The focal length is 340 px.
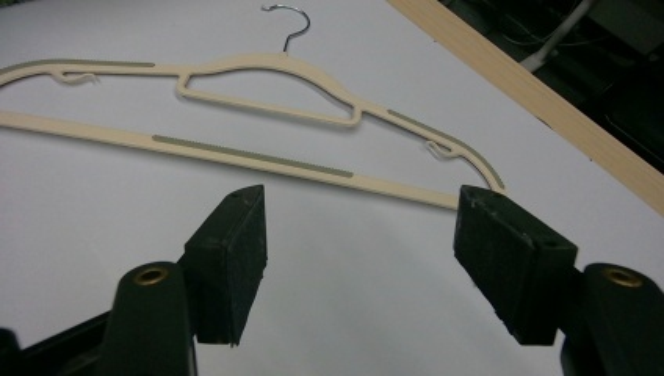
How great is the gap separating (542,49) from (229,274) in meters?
1.698

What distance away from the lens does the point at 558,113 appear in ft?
1.239

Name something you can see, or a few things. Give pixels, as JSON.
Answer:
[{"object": "hanger", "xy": [259, 157]}]

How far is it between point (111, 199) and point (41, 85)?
0.389 feet

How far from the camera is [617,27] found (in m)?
1.219

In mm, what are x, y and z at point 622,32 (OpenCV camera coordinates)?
(1048, -560, 1219)

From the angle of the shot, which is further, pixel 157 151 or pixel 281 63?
pixel 281 63

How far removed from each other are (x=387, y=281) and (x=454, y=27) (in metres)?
0.346

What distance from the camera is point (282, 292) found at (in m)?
0.219

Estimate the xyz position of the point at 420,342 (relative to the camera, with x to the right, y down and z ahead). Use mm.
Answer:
(57, 100, 219)

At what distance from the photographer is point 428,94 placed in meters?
0.330

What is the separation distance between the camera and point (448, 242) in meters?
0.257

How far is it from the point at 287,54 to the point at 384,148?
0.130m

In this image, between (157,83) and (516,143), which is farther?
(516,143)

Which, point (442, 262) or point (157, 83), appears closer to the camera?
point (442, 262)

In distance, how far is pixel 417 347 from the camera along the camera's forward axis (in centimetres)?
21.7

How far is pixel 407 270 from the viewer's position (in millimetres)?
241

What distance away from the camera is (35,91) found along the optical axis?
0.255m
